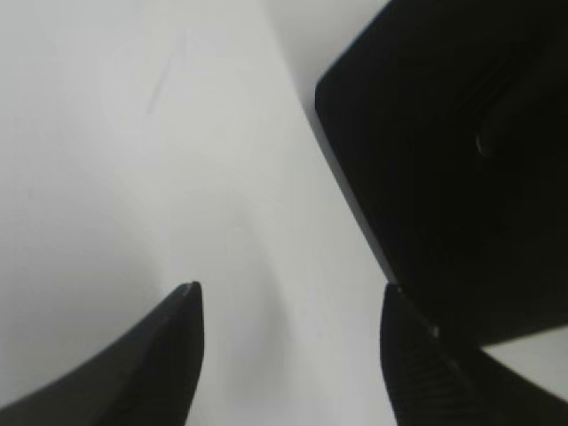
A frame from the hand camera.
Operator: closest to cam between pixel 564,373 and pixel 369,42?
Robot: pixel 369,42
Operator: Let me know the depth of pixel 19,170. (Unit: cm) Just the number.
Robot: 21.1
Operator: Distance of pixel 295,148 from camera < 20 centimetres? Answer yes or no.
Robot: No
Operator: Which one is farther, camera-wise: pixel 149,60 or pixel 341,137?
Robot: pixel 149,60
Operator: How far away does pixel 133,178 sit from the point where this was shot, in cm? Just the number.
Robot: 22.1
